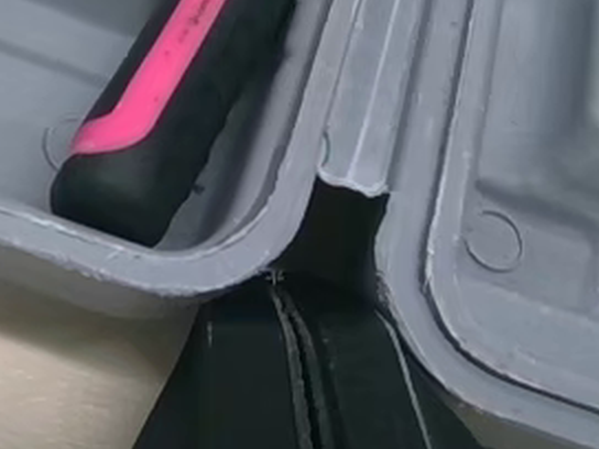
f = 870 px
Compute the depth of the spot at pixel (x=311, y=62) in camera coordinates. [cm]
The camera is 9.2 cm from the spot at pixel (x=311, y=62).

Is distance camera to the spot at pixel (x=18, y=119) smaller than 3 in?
No

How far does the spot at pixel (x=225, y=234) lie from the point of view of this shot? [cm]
Approximately 8.3 cm.

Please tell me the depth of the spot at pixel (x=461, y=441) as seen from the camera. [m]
I'd estimate 0.070 m.

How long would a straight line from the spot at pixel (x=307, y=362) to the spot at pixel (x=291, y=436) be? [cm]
~1.2 cm

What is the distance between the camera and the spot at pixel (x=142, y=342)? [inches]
3.8 in, roughly.

